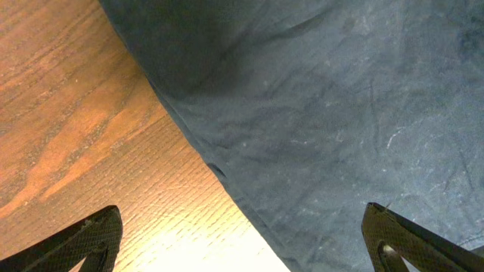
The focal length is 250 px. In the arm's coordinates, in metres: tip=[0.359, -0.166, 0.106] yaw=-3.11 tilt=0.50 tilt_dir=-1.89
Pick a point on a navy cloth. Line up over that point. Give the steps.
Navy cloth: at (340, 113)
Spot straight below the gripper: (214, 182)
Gap right in the image ≈ 0.107 m
Gap up in the image ≈ 0.060 m
Image right, in the arm's axes = (cos(yaw), sin(yaw)) = (cos(-3.11), sin(-3.11)) = (-1.000, -0.032)
Image up, in the arm's axes = (-sin(yaw), cos(yaw)) = (0.032, -1.000)
Move = gap right × image right + gap up × image up = 0.107 × (-1.000, -0.032) + 0.060 × (0.032, -1.000) = (-0.105, -0.063) m
Goal = tip + move = (0.359, -0.166) + (-0.105, -0.063) = (0.254, -0.229) m
Length of the move = √((-0.105)² + (-0.063)²) = 0.122 m
Lined up to begin with (within 0.02 m)? 0.122 ≥ 0.02, so no
